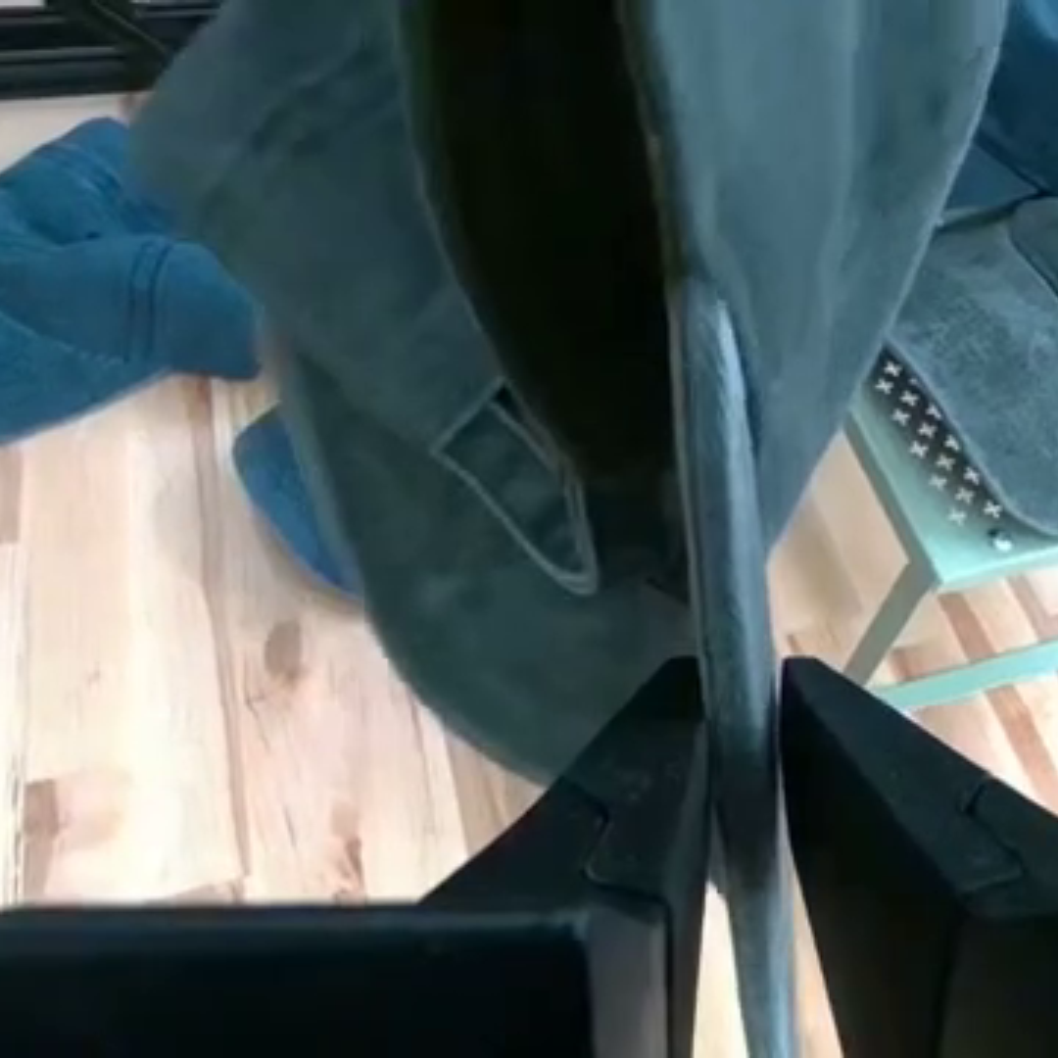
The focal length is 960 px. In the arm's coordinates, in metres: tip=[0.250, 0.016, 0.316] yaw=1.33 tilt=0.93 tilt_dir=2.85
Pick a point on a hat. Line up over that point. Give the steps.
Hat: pixel (718, 636)
Going straight down, the gripper lands at: (757, 692)
Error right in the image ≈ -0.007 m
Error up in the image ≈ -0.001 m
Image right, in the arm's axes = (cos(yaw), sin(yaw)) = (cos(1.33), sin(1.33)) = (0.238, 0.971)
Image up, in the arm's axes = (-sin(yaw), cos(yaw)) = (-0.971, 0.238)
Move = error right · image right + error up · image up = -0.007 · (0.238, 0.971) + (-0.001) · (-0.971, 0.238) = (-0.001, -0.007) m
Target = tip + move = (0.250, 0.016) + (-0.001, -0.007) = (0.249, 0.009) m
Distance to move = √((-0.001)² + (-0.007)²) = 0.007 m
Lined up already (within 0.02 m)? 0.007 < 0.02, so yes
